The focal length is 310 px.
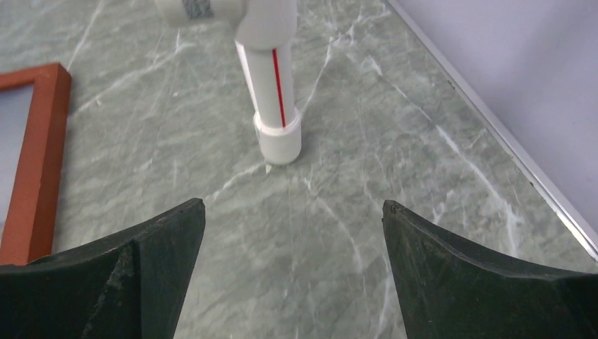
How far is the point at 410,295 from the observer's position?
110 mm

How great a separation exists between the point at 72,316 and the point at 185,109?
0.845 ft

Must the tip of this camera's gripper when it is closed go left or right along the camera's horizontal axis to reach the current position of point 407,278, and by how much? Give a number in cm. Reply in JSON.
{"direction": "right", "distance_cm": 4.4}

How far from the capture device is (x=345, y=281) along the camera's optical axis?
210 millimetres

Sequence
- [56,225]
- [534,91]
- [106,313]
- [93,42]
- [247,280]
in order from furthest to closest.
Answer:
1. [93,42]
2. [534,91]
3. [56,225]
4. [247,280]
5. [106,313]

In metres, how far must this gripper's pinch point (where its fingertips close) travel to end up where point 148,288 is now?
0.072

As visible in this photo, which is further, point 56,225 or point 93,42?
point 93,42

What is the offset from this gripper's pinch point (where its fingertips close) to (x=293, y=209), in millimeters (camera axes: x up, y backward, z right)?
(-13, -90, -3)

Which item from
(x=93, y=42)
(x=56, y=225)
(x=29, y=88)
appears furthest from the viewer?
(x=93, y=42)

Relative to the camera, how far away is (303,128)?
0.281 meters

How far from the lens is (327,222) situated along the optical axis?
233 mm

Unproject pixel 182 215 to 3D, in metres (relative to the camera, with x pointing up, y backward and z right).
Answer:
(-0.019, -0.122, -0.049)

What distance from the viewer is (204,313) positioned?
0.663ft

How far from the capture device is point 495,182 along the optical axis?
9.69 inches

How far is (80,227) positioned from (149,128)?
0.102 metres

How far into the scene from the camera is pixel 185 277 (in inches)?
4.94

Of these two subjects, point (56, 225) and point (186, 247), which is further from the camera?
point (56, 225)

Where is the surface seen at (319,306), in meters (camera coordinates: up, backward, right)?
(-0.092, -0.202, 0.010)

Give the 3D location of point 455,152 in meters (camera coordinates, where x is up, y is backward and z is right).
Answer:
(0.014, -0.263, 0.130)

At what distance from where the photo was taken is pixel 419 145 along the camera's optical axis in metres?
0.267

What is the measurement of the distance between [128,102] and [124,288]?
10.76 inches

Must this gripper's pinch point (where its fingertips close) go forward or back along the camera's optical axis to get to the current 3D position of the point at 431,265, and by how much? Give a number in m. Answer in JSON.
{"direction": "back", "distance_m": 0.058}

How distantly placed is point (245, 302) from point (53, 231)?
0.533ft

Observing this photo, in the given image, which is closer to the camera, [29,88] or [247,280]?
[247,280]

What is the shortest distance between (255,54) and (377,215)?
0.147 metres

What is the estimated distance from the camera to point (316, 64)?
326 millimetres

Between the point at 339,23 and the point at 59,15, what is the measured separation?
0.359 metres
